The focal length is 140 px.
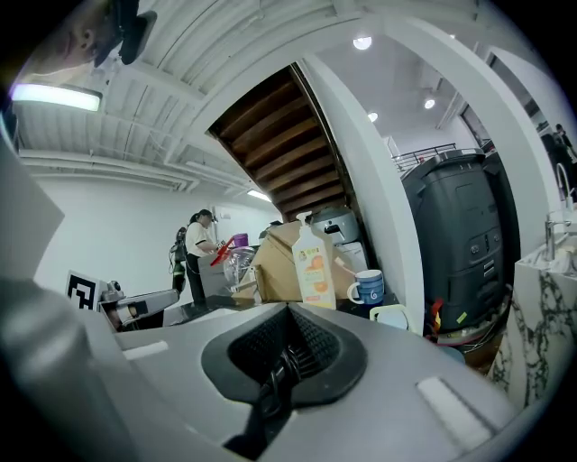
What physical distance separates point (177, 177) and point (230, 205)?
1489 millimetres

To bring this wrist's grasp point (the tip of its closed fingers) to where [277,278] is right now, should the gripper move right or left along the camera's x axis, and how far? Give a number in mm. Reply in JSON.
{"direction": "left", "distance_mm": 38}

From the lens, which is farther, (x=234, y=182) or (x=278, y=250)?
(x=234, y=182)

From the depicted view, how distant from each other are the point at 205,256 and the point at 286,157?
1671 mm

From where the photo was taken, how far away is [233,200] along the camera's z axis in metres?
3.320

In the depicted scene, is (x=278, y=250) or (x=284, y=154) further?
(x=284, y=154)

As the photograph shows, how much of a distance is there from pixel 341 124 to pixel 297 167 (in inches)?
44.26

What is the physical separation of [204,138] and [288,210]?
1.859 metres

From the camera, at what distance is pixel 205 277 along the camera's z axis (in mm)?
1084

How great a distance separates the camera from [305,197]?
8.201 ft

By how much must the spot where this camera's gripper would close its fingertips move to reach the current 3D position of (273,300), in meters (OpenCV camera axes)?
(-0.058, 0.249, 0.458)

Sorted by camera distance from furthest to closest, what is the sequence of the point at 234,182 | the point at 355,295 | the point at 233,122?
the point at 234,182
the point at 233,122
the point at 355,295

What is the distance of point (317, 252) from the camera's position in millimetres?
379

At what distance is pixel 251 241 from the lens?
346.0 centimetres

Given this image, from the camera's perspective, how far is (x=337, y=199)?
2463 mm

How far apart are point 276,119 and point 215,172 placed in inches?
55.66

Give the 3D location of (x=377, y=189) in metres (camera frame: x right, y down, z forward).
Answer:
(0.505, -0.242, 0.675)

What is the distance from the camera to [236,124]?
142.6 centimetres

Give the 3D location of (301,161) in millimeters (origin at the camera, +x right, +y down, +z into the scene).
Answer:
(203, -1073, 1929)

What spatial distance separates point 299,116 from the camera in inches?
55.14

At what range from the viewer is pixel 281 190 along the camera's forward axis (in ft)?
7.904

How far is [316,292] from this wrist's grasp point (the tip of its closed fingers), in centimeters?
30.3

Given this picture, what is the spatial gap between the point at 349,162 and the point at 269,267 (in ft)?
5.601

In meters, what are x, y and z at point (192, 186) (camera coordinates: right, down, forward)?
(-1.811, -0.876, 2.199)

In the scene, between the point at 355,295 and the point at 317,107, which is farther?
the point at 317,107

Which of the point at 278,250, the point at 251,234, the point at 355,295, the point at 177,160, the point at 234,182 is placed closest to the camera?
the point at 355,295

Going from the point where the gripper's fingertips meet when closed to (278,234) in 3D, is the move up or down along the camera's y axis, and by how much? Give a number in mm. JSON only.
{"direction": "up", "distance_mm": 47}
